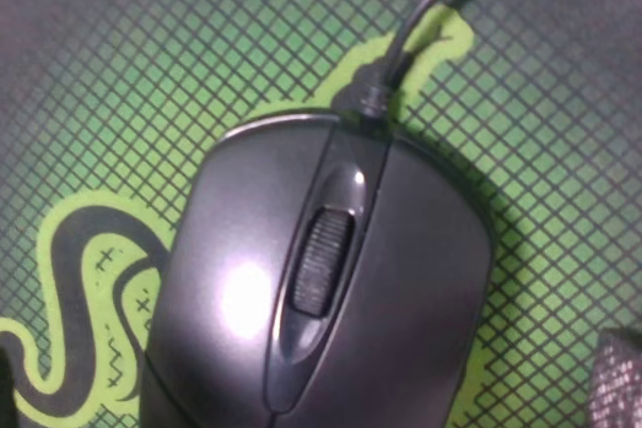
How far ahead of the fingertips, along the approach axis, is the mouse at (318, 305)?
Around 0.5 in forward.
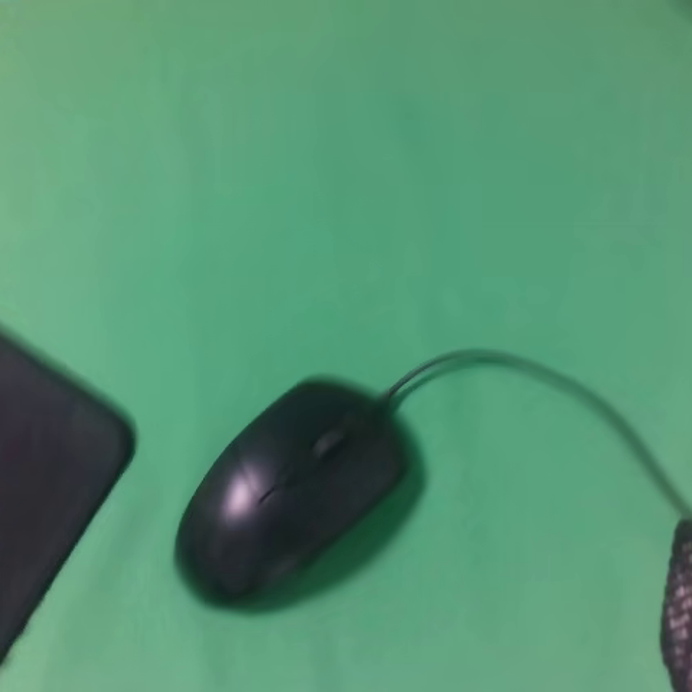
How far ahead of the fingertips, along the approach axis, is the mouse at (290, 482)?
Around 8.0 in forward.
